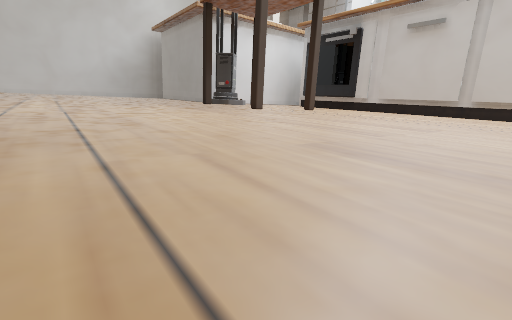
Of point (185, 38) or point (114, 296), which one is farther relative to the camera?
point (185, 38)

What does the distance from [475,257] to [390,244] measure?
3.7 centimetres

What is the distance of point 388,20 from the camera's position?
2238mm

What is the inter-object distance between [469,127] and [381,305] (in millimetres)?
1217

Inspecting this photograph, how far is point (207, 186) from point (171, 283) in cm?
11.1

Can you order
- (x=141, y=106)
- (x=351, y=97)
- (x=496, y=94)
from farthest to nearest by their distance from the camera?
(x=351, y=97) > (x=496, y=94) > (x=141, y=106)

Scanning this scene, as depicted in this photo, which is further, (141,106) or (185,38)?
(185,38)

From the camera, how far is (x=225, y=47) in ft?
9.050

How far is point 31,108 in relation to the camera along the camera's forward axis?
34.63 inches

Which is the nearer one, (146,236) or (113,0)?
(146,236)

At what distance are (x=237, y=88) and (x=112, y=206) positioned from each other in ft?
9.527

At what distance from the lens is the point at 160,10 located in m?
3.589

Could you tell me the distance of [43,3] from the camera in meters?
2.883

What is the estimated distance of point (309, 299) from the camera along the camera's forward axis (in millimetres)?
94

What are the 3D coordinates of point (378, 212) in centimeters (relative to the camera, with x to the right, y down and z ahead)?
(7.9, 3.4, 17.3)

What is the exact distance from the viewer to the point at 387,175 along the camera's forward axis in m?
0.265

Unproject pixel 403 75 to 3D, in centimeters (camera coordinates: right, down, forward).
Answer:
(119.9, -68.7, 217.0)

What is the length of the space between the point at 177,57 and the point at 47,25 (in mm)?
1405

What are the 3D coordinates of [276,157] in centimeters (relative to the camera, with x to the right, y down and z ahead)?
(2.5, -0.3, 32.2)

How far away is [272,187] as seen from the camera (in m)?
0.212

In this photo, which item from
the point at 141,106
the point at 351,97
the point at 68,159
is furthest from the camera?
the point at 351,97

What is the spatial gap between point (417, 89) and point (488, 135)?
1.578 m

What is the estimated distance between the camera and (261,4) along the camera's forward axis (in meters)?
1.567
